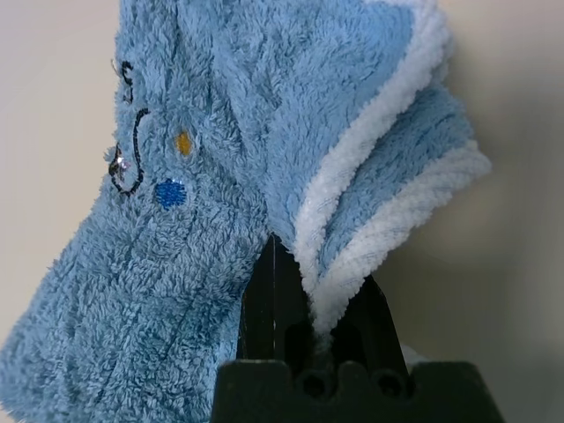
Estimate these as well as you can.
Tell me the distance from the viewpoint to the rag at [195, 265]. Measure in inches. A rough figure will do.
It's 5 in away.
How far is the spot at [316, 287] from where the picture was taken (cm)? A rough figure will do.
The camera is 9 cm from the spot at [316, 287].
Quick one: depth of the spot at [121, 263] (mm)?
I'd say 117 mm.
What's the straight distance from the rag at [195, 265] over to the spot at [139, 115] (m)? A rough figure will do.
Just about 0.06 m.
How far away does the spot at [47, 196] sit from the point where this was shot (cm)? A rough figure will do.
The depth is 17 cm.
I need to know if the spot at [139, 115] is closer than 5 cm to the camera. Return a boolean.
False
